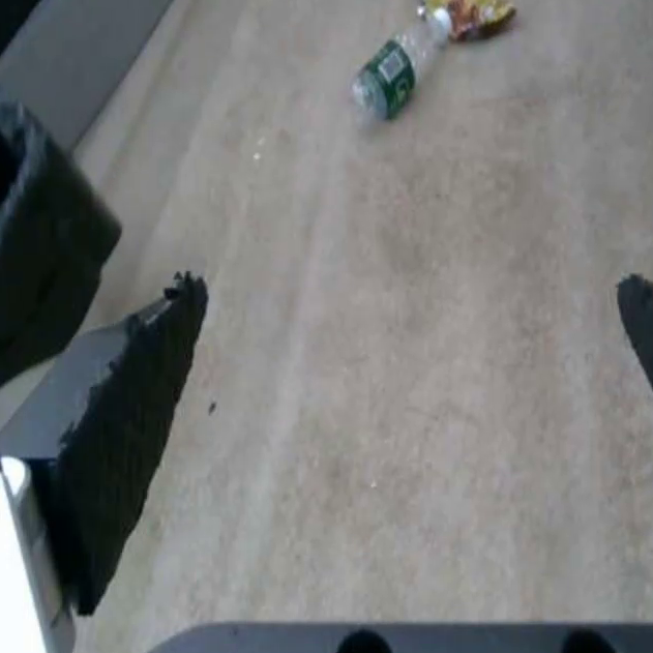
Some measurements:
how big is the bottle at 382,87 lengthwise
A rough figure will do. 17 cm
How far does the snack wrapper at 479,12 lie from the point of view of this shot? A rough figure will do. 73 cm
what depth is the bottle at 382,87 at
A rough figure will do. 67 cm
